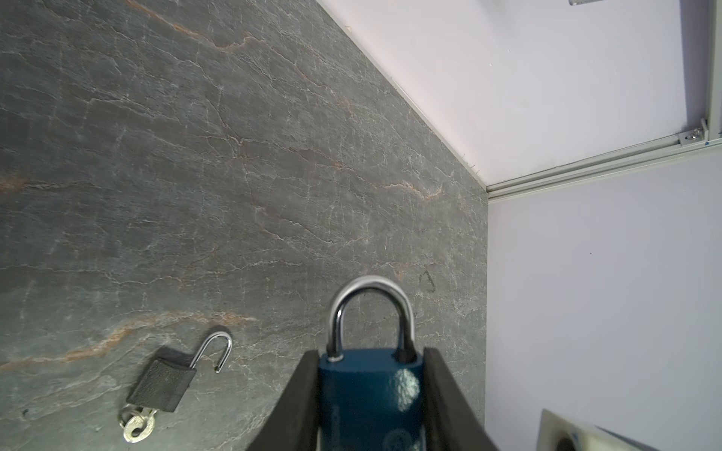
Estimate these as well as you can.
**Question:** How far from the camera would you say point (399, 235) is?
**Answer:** Along the camera's viewing axis, point (399, 235) is 41.3 cm out.

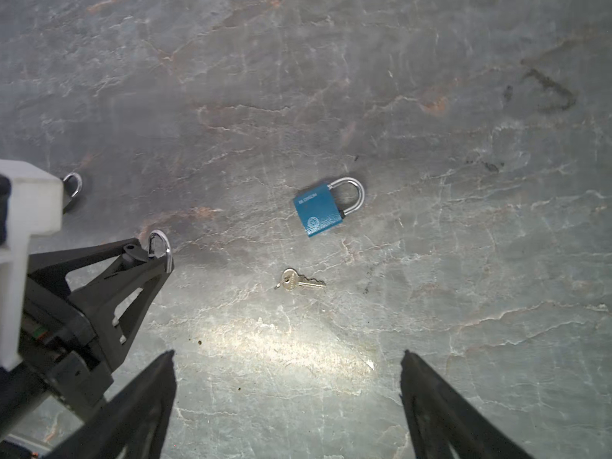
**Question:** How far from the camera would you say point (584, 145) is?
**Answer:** Along the camera's viewing axis, point (584, 145) is 21.5 cm out.

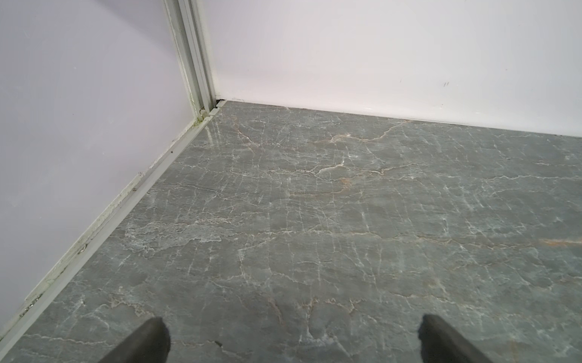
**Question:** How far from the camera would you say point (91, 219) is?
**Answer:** Along the camera's viewing axis, point (91, 219) is 27.8 cm out.

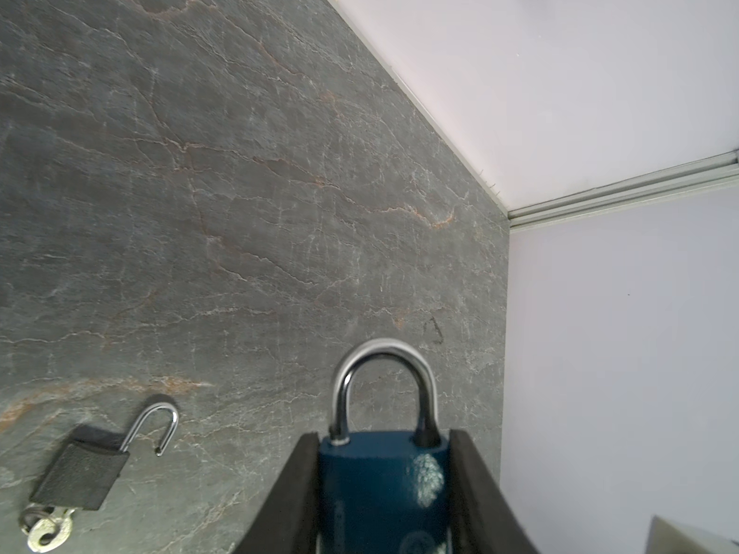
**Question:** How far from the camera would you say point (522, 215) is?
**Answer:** Along the camera's viewing axis, point (522, 215) is 69.9 cm out.

